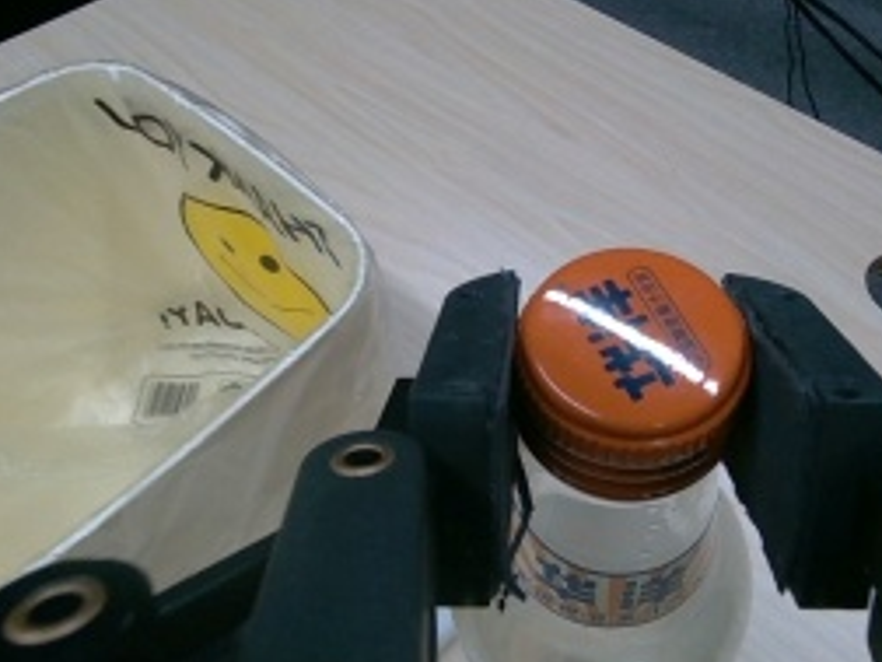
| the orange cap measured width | 25 mm. |
